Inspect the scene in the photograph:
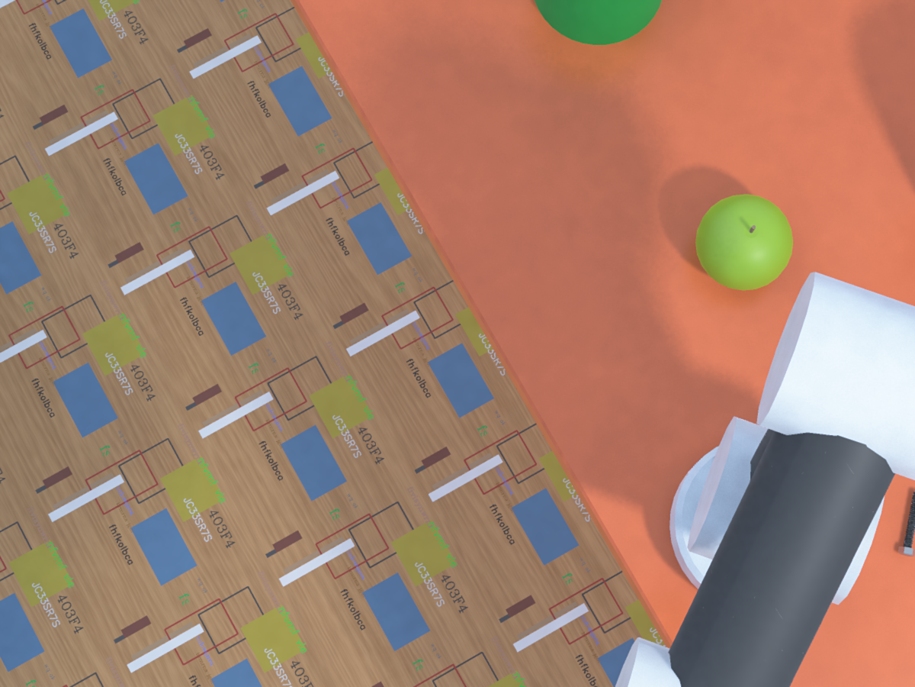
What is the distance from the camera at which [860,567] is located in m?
0.996

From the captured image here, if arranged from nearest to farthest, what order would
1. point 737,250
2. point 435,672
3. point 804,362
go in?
point 804,362 → point 737,250 → point 435,672

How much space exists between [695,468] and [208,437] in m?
0.776

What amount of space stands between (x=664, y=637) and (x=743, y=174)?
0.310 metres

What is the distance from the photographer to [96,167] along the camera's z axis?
6.041 feet

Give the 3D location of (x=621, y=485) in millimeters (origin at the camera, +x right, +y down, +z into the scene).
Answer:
(106, 92, 1153)

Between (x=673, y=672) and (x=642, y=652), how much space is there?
0.76 inches

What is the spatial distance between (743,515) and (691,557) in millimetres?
205

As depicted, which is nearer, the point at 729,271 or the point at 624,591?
the point at 729,271

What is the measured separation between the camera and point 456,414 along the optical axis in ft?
5.878

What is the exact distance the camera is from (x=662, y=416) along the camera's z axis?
1.161 meters

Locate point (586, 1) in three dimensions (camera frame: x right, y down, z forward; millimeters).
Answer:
(82, -218, 1138)

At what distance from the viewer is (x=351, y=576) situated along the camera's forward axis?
5.777 ft

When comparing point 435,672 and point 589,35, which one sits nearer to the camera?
point 589,35

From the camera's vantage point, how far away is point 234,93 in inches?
73.08

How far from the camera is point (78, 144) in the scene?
1846 mm

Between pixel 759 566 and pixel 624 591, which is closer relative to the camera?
pixel 759 566

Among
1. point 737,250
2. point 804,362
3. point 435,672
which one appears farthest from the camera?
point 435,672

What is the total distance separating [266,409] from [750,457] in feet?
2.839

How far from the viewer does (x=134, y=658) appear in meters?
1.746

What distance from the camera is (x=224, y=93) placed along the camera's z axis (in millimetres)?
1856

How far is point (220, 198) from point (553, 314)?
0.739 m

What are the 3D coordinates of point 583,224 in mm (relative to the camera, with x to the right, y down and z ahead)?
(84, -79, 1186)
